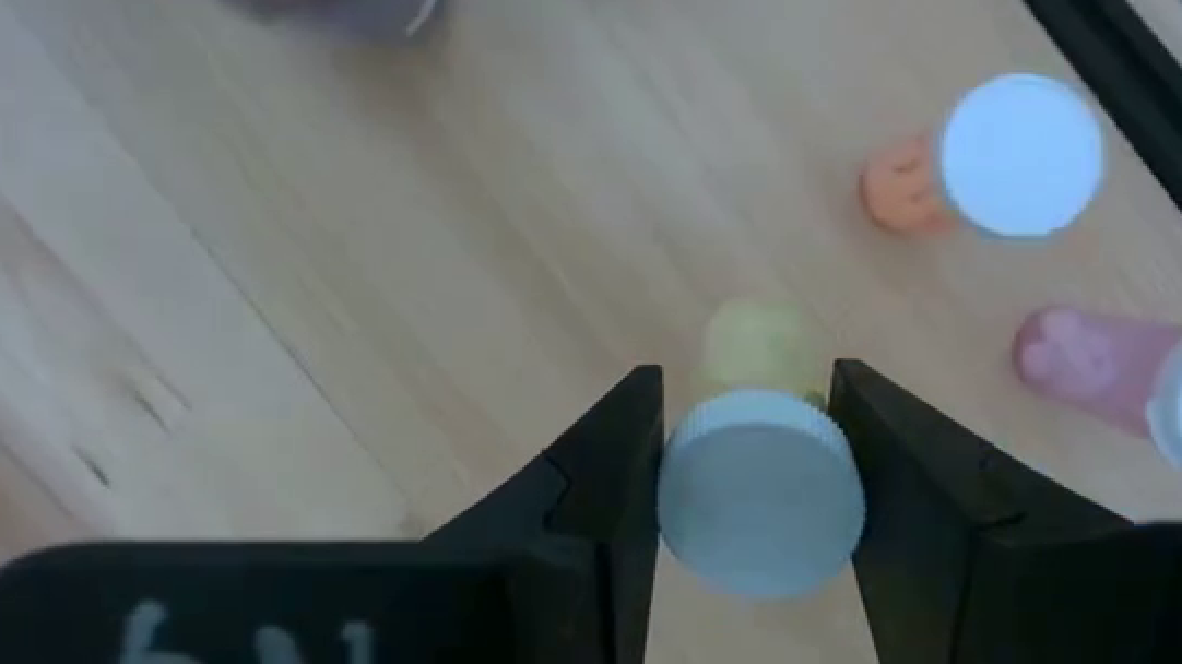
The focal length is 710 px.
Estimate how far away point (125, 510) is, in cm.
22.7
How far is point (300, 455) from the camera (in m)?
0.225
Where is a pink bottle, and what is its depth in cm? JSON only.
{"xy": [1078, 352], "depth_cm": 15.8}
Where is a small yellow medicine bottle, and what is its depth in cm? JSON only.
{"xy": [761, 341], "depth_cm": 14.8}
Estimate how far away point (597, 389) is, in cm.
17.8
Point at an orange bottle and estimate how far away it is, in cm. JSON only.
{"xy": [905, 191], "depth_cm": 16.6}
